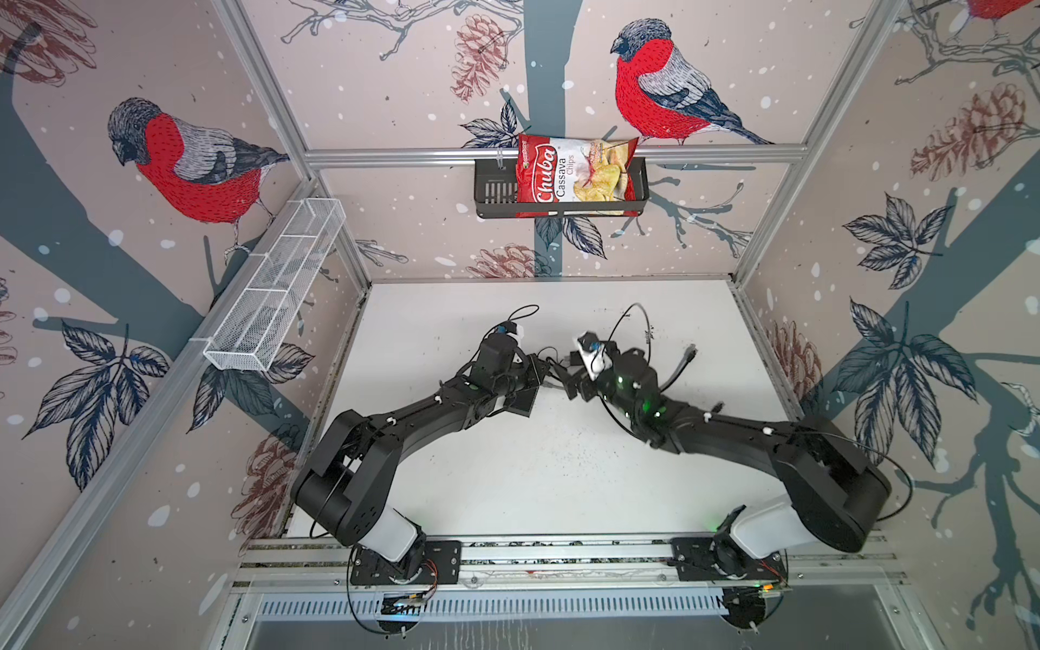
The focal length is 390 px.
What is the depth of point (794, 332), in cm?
103.1
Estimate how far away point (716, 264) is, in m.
1.25
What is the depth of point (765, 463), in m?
0.50
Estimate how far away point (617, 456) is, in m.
0.88
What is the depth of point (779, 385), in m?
1.03
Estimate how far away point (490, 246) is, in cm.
120.8
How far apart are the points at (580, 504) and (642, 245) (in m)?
0.76
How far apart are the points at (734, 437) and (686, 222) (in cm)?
78.1
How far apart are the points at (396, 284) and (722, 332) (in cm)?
100.1
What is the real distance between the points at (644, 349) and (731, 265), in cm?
45.5
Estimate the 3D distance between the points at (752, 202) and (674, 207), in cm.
21.2
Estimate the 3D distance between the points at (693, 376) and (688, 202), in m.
0.48
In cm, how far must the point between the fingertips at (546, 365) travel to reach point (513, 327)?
12.5
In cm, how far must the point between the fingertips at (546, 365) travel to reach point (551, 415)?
14.0
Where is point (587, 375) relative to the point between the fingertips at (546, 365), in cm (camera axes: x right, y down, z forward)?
7.4, 0.2, -13.3
